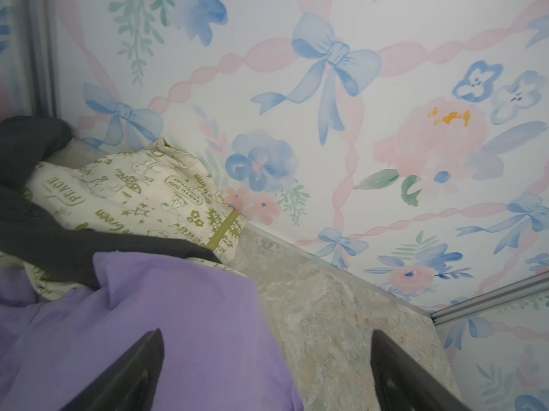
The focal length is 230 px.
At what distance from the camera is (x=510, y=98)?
0.389 meters

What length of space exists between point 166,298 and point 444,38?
0.485 metres

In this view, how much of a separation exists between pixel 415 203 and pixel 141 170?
0.575 m

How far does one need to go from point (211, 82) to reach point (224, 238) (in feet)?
0.867

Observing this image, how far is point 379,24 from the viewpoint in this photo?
0.336 meters

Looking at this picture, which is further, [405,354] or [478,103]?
[478,103]

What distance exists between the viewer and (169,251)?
292 mm

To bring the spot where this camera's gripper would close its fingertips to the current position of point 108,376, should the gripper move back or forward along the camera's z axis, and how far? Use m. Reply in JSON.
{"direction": "back", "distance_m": 0.027}

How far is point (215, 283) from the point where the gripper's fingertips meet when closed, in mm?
204

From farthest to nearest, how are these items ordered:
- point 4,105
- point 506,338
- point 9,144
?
1. point 506,338
2. point 4,105
3. point 9,144

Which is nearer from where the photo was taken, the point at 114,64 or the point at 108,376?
the point at 108,376

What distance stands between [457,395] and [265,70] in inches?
35.09

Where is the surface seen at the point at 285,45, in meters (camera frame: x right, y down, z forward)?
(0.016, -0.228, 0.355)

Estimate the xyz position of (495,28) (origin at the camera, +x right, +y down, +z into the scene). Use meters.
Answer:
(0.305, -0.228, 0.334)

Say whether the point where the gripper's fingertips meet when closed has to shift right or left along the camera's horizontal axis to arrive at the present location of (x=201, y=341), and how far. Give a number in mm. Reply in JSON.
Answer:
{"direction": "left", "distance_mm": 70}

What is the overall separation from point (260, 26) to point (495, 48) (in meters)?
0.340

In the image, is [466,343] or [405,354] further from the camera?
[466,343]

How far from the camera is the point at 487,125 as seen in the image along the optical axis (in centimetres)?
41.7

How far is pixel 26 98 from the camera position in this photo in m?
0.382

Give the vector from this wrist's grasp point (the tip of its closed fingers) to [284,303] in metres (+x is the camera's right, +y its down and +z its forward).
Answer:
(0.024, 0.146, 0.399)

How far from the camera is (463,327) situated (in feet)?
2.494

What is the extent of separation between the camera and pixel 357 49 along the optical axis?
0.355m

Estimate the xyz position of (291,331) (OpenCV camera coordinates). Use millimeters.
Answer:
(34, 239, 464)

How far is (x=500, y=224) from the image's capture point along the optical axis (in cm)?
55.6

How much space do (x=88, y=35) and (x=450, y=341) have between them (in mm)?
1178

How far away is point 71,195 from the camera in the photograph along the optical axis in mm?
286

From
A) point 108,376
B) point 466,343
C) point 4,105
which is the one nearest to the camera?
point 108,376
